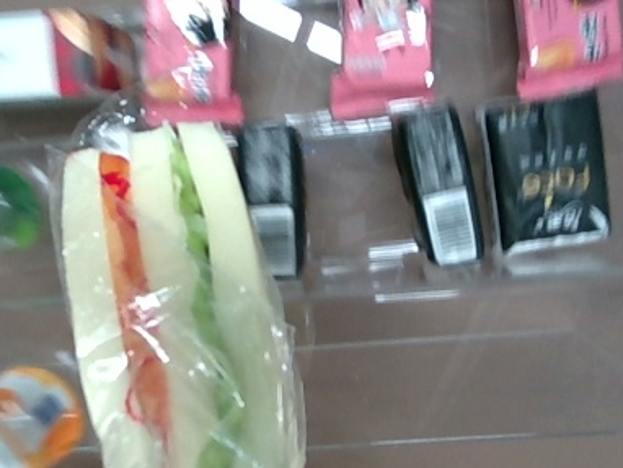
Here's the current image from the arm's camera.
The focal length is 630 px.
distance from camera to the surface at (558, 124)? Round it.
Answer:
12 in.
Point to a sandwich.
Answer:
(181, 377)
